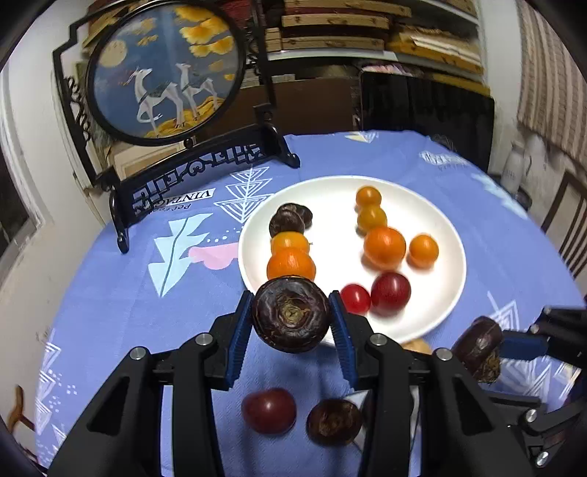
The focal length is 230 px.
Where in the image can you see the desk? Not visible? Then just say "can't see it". column 110, row 286
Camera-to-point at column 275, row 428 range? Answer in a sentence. The scene depth at the point at column 275, row 428 is 117 mm.
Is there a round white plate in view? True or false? true
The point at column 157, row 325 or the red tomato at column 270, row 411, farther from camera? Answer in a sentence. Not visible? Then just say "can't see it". Ranking the point at column 157, row 325 and the red tomato at column 270, row 411 by depth, the farther comes out as the point at column 157, row 325.
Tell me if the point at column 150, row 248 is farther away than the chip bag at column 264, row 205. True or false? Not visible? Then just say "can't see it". can't see it
